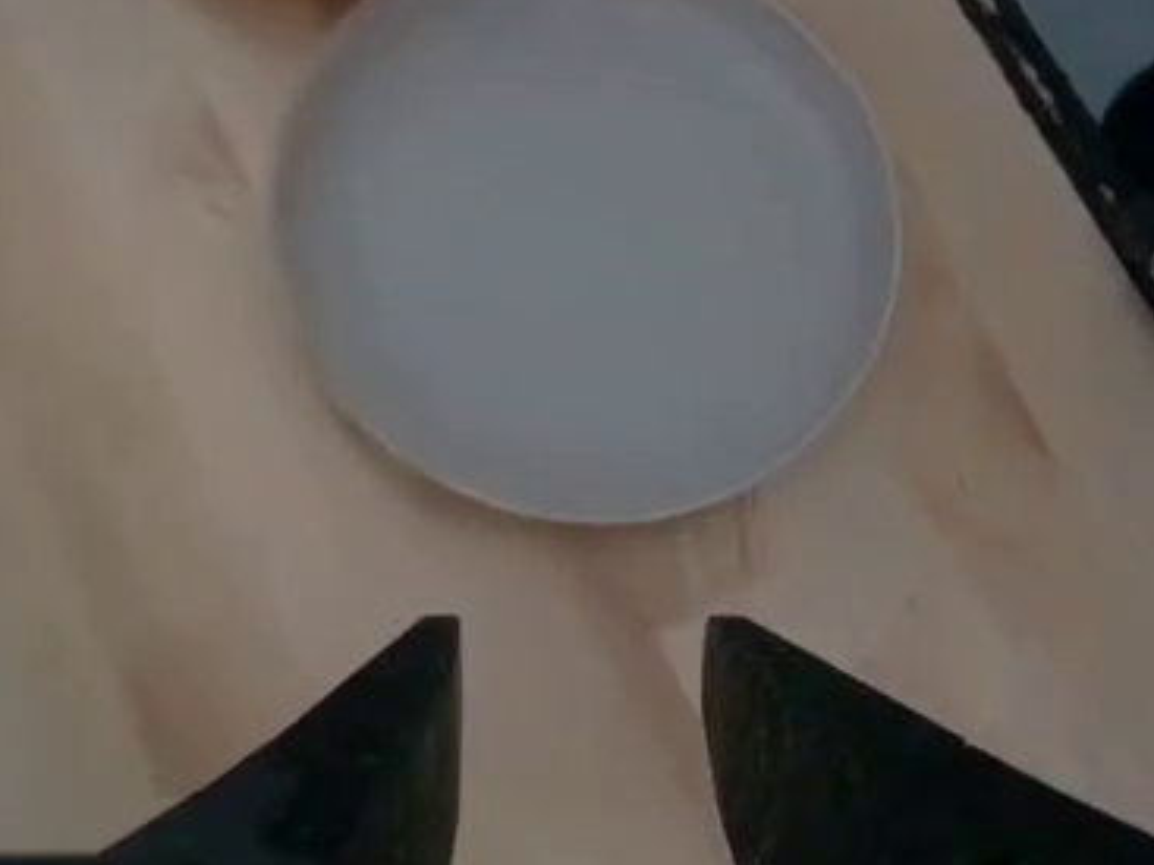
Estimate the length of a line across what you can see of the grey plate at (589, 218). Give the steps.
Physical size ≈ 19.9 cm
Edge pixels: (307, 91), (867, 371)
Size in the image = √((867 − 307)² + (371 − 91)²) = 626 px
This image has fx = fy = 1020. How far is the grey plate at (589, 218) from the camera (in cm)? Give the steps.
Depth = focal length × physical size ÷ size in the image = 1020 × 19.9 ÷ 626 = 32.4 cm
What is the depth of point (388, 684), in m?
0.088
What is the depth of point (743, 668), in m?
0.092
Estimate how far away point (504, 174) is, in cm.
32.6
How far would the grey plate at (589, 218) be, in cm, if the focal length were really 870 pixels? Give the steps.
Depth = focal length × physical size ÷ size in the image = 870 × 19.9 ÷ 626 = 27.7 cm
